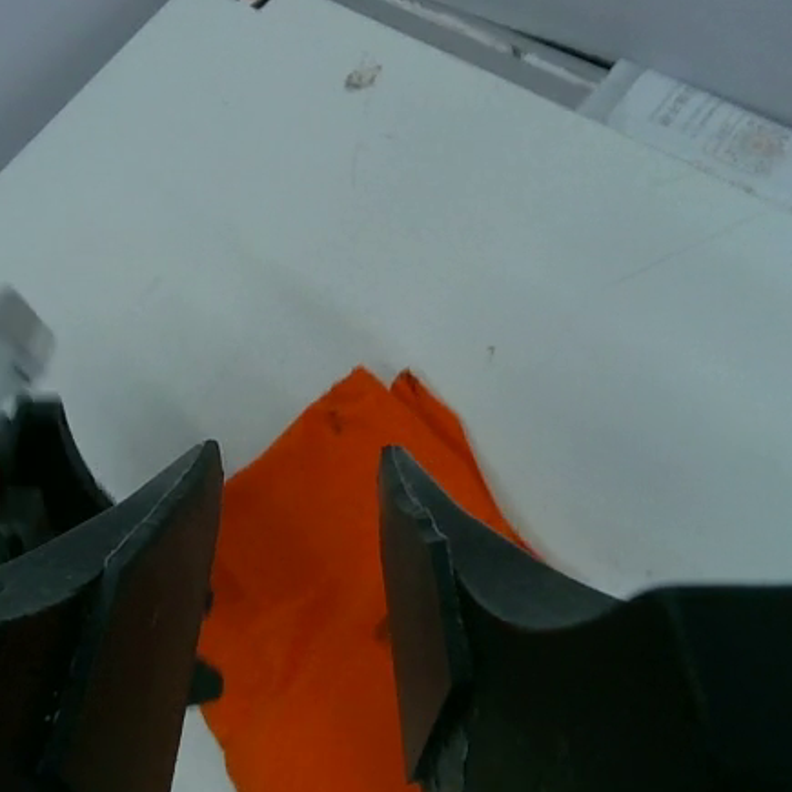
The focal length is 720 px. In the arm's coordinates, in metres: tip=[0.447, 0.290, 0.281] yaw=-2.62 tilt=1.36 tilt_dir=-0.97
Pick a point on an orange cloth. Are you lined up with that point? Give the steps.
Orange cloth: at (304, 723)
Going straight down, the gripper lands at: (491, 623)
Gap right in the picture ≈ -0.102 m
Gap up in the picture ≈ -0.047 m
Picture right, in the arm's axes = (cos(yaw), sin(yaw)) = (cos(-2.62), sin(-2.62)) = (-0.867, -0.498)
Picture up, in the arm's axes = (-sin(yaw), cos(yaw)) = (0.498, -0.867)
Move = gap right * picture right + gap up * picture up = -0.102 * (-0.867, -0.498) + (-0.047) * (0.498, -0.867) = (0.065, 0.092) m
New position = tip + move = (0.447, 0.290) + (0.065, 0.092) = (0.512, 0.382) m
Length of the move = sqrt(0.065^2 + 0.092^2) = 0.113 m
Lined up (within 0.02 m)? 0.113 >= 0.02, so no
